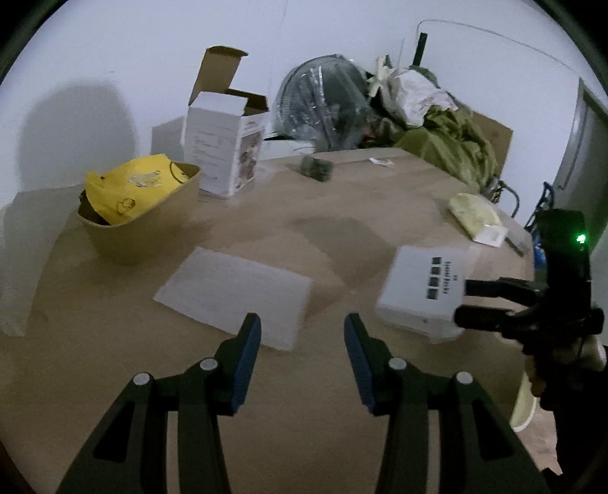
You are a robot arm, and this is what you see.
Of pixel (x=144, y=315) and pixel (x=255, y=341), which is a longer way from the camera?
pixel (x=144, y=315)

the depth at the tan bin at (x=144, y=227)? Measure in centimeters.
19.4

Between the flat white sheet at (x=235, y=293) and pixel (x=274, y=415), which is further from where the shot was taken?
flat white sheet at (x=235, y=293)

